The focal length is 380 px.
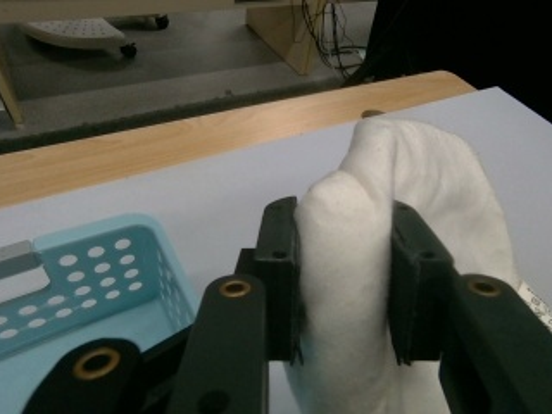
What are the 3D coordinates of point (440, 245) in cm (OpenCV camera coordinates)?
(3.5, 0.8, 7.7)

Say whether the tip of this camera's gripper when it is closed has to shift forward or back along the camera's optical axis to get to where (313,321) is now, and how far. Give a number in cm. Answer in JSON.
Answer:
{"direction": "back", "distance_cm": 2.7}

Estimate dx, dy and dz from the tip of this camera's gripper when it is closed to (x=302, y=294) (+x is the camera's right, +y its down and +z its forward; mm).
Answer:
(-10, 13, -25)

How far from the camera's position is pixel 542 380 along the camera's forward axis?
0.047m

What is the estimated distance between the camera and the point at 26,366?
0.244 m

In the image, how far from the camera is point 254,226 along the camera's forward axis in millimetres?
347

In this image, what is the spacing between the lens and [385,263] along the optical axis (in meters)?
0.086

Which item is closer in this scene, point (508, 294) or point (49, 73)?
point (508, 294)

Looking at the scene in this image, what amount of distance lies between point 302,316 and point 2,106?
147.5cm

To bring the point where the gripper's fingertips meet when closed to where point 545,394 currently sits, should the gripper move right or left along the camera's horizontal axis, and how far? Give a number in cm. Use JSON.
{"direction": "right", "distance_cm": 1.8}

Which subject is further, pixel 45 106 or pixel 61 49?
pixel 61 49

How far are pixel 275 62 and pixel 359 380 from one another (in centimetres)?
186.5

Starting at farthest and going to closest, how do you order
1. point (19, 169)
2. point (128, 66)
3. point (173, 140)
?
point (128, 66) > point (173, 140) > point (19, 169)

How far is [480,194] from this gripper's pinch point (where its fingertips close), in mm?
73

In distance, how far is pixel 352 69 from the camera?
1813 mm

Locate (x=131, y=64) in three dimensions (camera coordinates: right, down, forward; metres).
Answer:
(-0.609, -0.605, 1.622)

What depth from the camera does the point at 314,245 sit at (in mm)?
86

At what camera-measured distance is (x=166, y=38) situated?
181.4 cm

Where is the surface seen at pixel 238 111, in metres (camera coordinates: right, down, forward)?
(-0.048, -0.126, 0.496)

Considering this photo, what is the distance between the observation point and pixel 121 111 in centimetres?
140.2

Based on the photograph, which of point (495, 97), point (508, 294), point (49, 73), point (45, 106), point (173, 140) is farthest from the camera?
point (49, 73)

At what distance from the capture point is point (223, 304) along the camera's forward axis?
68 millimetres

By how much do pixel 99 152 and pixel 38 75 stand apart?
1369mm

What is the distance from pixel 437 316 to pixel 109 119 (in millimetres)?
1466

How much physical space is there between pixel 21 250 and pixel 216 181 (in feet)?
0.634

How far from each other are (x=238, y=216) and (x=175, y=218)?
57 millimetres
